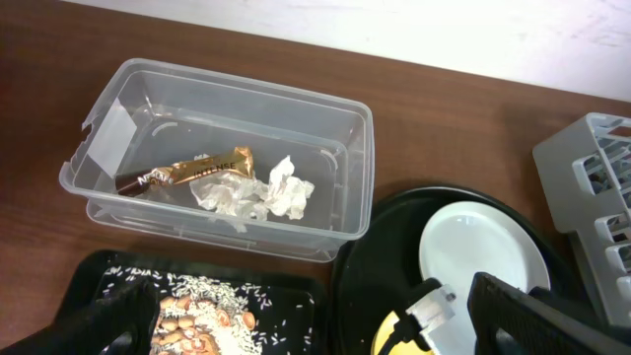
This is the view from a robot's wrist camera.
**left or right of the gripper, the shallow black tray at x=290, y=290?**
left

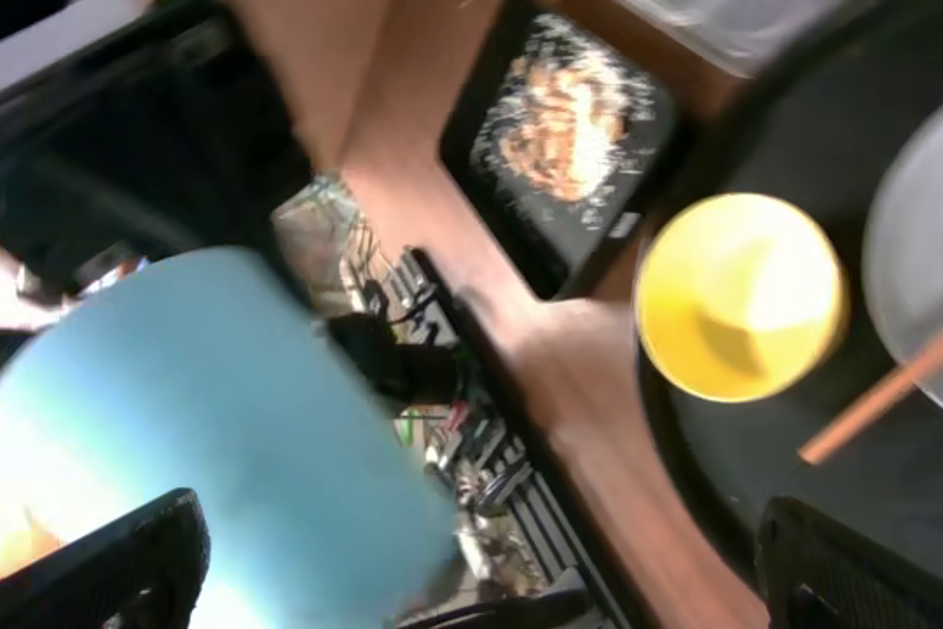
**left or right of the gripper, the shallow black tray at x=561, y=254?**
right

